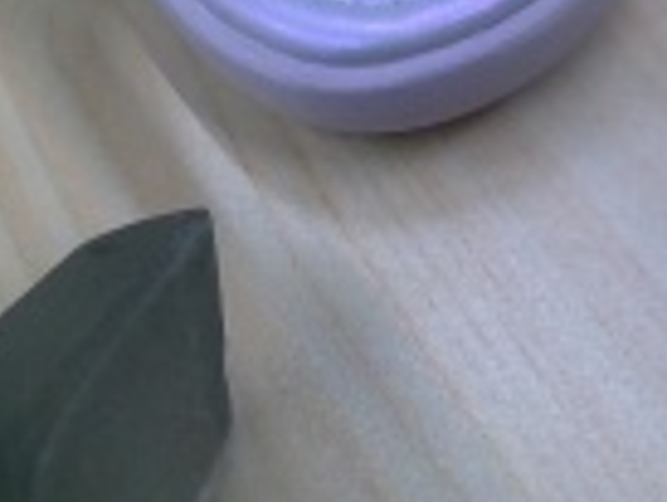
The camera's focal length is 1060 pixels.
Compute the depth of the surface at (80, 221) in camera coordinates. I need it in inches. Answer: Maybe 4.8 inches.
Need depth of the surface at (231, 56) from the camera. I need it in inches. Answer: I'd estimate 4.5 inches.
Is the surface at (625, 436) at less than 3 inches from the camera? Write 1 for yes and 0 for no. Answer: 0
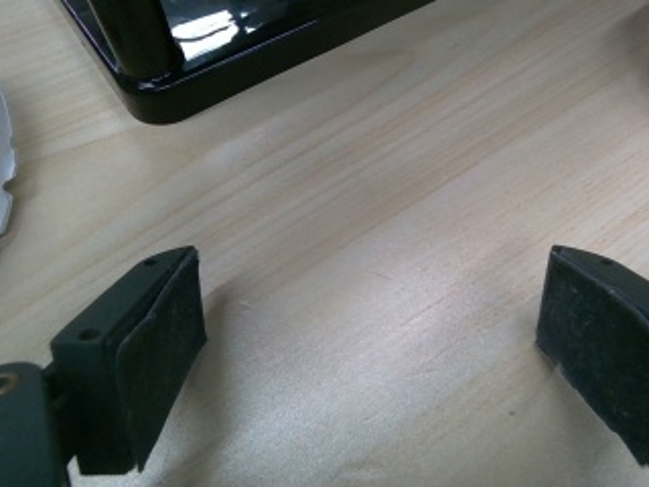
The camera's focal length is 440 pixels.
Compute the depth of the surface at (611, 189) in camera coordinates. I need it in inches. Answer: Maybe 4.8 inches.
Need depth of the surface at (574, 145) from the camera. I need it in inches. Answer: I'd estimate 5.1 inches.
Is the surface at (351, 112) at less than 3.1 inches from the camera? Write 1 for yes and 0 for no. Answer: 0
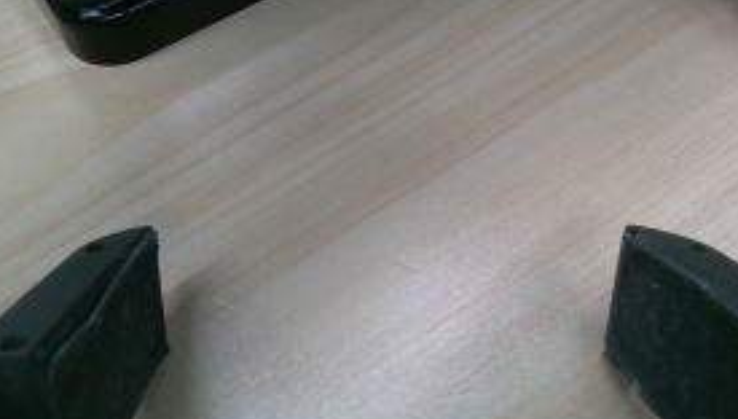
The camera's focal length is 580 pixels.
Compute the depth of the surface at (52, 167) in camera coordinates. I need it in inches. Answer: Maybe 4.6 inches.
Need depth of the surface at (637, 55) from the camera. I need it in inches. Answer: I'd estimate 5.6 inches.
Is the surface at (610, 6) at less than 9 inches from the camera? Write 1 for yes and 0 for no. Answer: 1
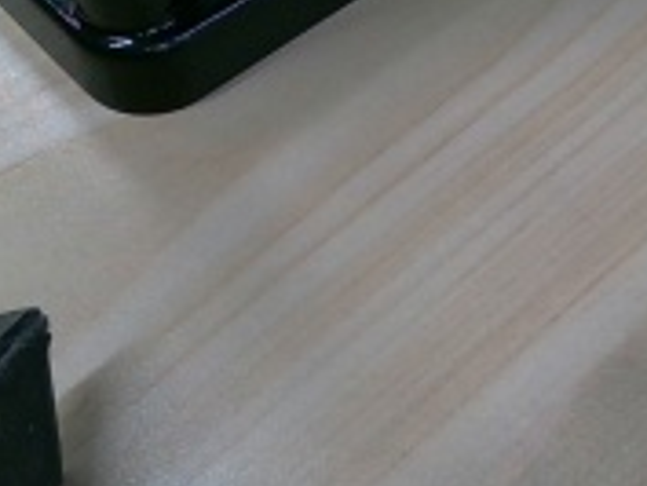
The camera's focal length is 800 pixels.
Compute the depth of the surface at (374, 458) in camera coordinates. I need it in inches. Answer: Maybe 3.9 inches.
Need depth of the surface at (118, 38) from the camera. I need it in inches. Answer: I'd estimate 4.7 inches.
Is the surface at (12, 5) at less than 10 inches from the camera? Write 1 for yes and 0 for no. Answer: 1
